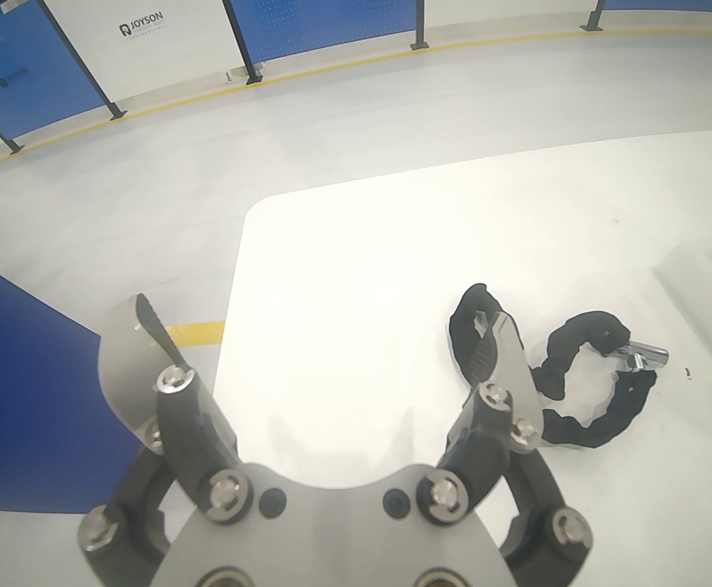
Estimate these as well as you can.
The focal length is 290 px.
**Can you tell how far point x=326, y=57 is from the camera in meters? Answer in JSON.**
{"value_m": 2.46}

**Please give distance of point x=170, y=306 from point x=394, y=157. Use meters. Answer in JSON.**
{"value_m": 1.30}

**Which has the larger depth value, point x=71, y=82 or point x=176, y=242? Answer in JSON.**
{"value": "point x=71, y=82"}

**What's the z-distance of point x=354, y=340 from the camera in meters? Answer in JSON.**
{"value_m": 0.33}

**Does point x=394, y=157 or point x=278, y=74 sit farther from the camera? Answer in JSON.**
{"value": "point x=278, y=74"}

**Is it more than 0.63 m from the camera to point x=170, y=306? Answer in JSON.**
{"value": true}

**Now find how far point x=354, y=340 is from point x=326, y=57. Use meters. Answer in JSON.**
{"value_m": 2.98}

